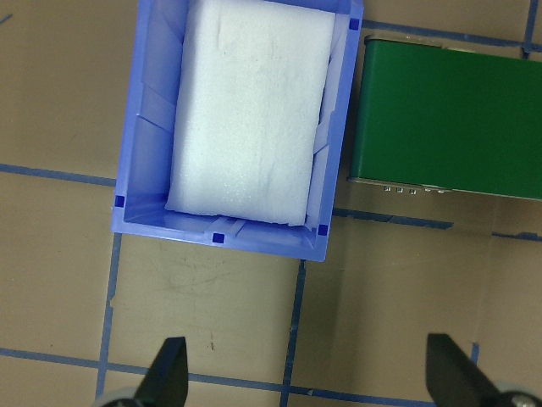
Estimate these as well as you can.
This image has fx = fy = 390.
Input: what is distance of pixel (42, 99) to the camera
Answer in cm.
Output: 49.2 cm
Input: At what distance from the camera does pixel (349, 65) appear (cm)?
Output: 35.7 cm
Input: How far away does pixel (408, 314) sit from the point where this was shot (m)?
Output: 0.509 m
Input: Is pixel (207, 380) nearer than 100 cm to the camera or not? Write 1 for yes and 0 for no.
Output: 1
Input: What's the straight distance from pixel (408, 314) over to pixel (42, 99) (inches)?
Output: 21.3 in
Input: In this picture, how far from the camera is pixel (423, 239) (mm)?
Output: 504 mm
